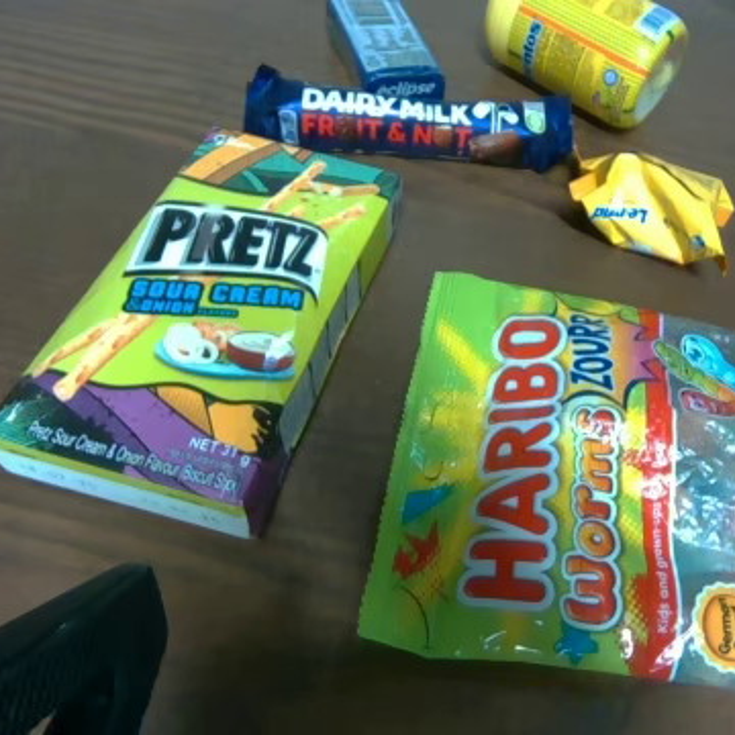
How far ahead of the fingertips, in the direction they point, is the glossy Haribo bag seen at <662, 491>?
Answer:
around 9.7 centimeters
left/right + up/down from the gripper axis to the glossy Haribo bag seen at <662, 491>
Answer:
6.3 centimeters to the right; 5.2 centimeters down
